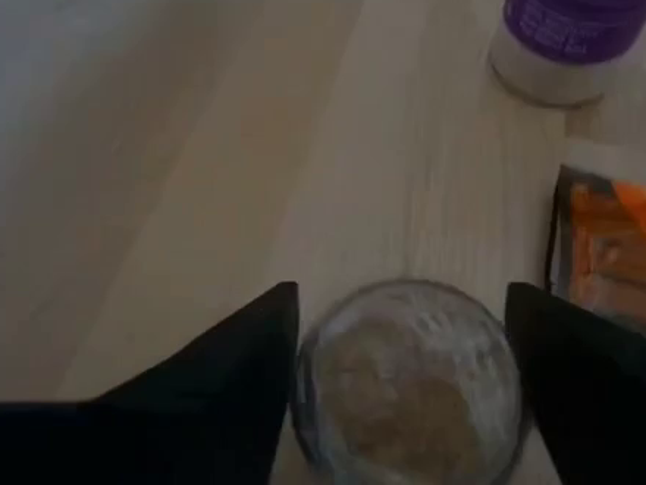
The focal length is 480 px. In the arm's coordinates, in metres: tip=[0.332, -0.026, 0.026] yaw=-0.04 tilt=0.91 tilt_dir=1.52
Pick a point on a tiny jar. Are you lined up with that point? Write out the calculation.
Tiny jar: at (405, 384)
Going straight down, the gripper lands at: (405, 308)
Gap right in the image ~ -0.002 m
Gap up in the image ~ -0.019 m
Image right, in the arm's axes = (cos(yaw), sin(yaw)) = (cos(-0.04), sin(-0.04)) = (0.999, -0.040)
Image up, in the arm's axes = (-sin(yaw), cos(yaw)) = (0.040, 0.999)
Move = gap right * image right + gap up * image up = -0.002 * (0.999, -0.040) + (-0.019) * (0.040, 0.999) = (-0.003, -0.019) m
Goal = tip + move = (0.332, -0.026) + (-0.003, -0.019) = (0.329, -0.045) m
Length of the move = sqrt((-0.003)**2 + (-0.019)**2) = 0.019 m
Lined up (within 0.02 m)? 0.019 < 0.02, so yes
